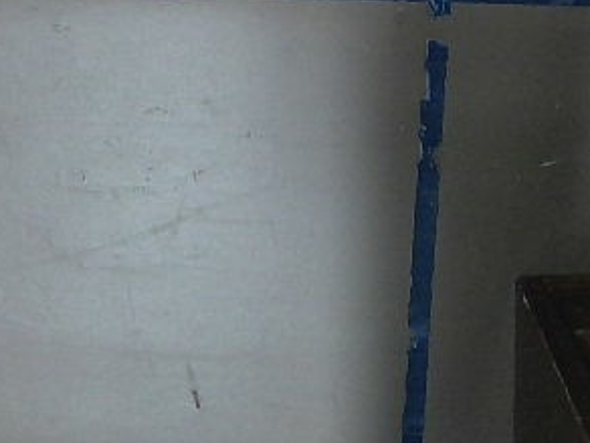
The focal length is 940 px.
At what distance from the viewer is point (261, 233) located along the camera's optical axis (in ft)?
1.39

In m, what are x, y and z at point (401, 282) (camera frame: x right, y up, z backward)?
(0.048, -0.027, -0.427)

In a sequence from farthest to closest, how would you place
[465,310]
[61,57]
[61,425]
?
[61,425] → [465,310] → [61,57]

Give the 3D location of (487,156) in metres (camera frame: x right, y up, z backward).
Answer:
(0.084, 0.028, -0.405)

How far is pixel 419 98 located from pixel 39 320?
203 mm

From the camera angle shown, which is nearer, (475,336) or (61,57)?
(61,57)

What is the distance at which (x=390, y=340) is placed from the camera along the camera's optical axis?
0.44 m

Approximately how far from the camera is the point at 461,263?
42.2 centimetres

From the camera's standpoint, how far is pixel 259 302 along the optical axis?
0.43m

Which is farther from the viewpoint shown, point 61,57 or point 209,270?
point 209,270

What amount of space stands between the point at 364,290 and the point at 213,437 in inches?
4.14

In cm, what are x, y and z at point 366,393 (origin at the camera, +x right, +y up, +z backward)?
(3.4, -8.0, -44.7)

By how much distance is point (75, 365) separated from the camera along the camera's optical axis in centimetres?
45.0

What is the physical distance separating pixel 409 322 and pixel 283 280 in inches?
2.39

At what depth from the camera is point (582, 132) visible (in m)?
0.40

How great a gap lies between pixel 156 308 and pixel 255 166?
8.3 centimetres

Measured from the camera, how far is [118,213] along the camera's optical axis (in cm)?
42.3

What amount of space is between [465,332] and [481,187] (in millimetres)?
70

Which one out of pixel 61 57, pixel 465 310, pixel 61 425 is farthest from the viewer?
pixel 61 425

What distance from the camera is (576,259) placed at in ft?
1.37

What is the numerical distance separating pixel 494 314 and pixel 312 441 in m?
0.11

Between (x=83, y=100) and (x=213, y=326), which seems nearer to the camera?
(x=83, y=100)

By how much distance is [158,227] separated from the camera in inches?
16.69
